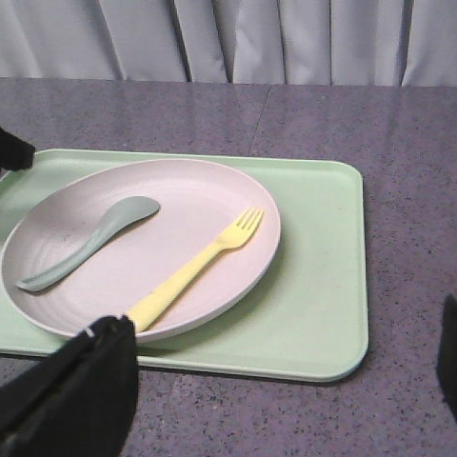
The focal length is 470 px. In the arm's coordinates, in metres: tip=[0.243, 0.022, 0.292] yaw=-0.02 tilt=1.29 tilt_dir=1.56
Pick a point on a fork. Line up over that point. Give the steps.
Fork: at (238, 232)
Spot straight below the gripper: below the image
Gap right in the image: about -0.046 m
Gap up in the image: about 0.256 m
Image right, in the arm's axes = (cos(yaw), sin(yaw)) = (cos(-0.02), sin(-0.02)) = (1.000, -0.020)
Image up, in the arm's axes = (-sin(yaw), cos(yaw)) = (0.020, 1.000)
Move = gap right * image right + gap up * image up = -0.046 * (1.000, -0.020) + 0.256 * (0.020, 1.000) = (-0.041, 0.257) m
Target = tip + move = (0.243, 0.022) + (-0.041, 0.257) = (0.202, 0.279) m
Distance to move = sqrt((-0.041)^2 + 0.257^2) = 0.260 m
Lined up to begin with (within 0.02 m)? 0.260 >= 0.02, so no
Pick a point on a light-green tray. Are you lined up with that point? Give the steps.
Light-green tray: at (298, 328)
Spot straight below the gripper: below the image
Gap right in the image: about 0.003 m
Gap up in the image: about 0.154 m
Image right, in the arm's axes = (cos(yaw), sin(yaw)) = (cos(-0.02), sin(-0.02)) = (1.000, -0.020)
Image up, in the arm's axes = (-sin(yaw), cos(yaw)) = (0.020, 1.000)
Move = gap right * image right + gap up * image up = 0.003 * (1.000, -0.020) + 0.154 * (0.020, 1.000) = (0.006, 0.154) m
Target = tip + move = (0.243, 0.022) + (0.006, 0.154) = (0.249, 0.176) m
Distance to move = sqrt(0.006^2 + 0.154^2) = 0.154 m
Lined up (within 0.02 m)? 0.154 >= 0.02, so no
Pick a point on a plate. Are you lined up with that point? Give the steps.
Plate: at (200, 194)
Spot straight below the gripper: below the image
Gap right in the image: about -0.088 m
Gap up in the image: about 0.317 m
Image right, in the arm's axes = (cos(yaw), sin(yaw)) = (cos(-0.02), sin(-0.02)) = (1.000, -0.020)
Image up, in the arm's axes = (-sin(yaw), cos(yaw)) = (0.020, 1.000)
Move = gap right * image right + gap up * image up = -0.088 * (1.000, -0.020) + 0.317 * (0.020, 1.000) = (-0.082, 0.319) m
Target = tip + move = (0.243, 0.022) + (-0.082, 0.319) = (0.161, 0.341) m
Distance to move = sqrt((-0.082)^2 + 0.319^2) = 0.329 m
Lined up (within 0.02 m)? 0.329 >= 0.02, so no
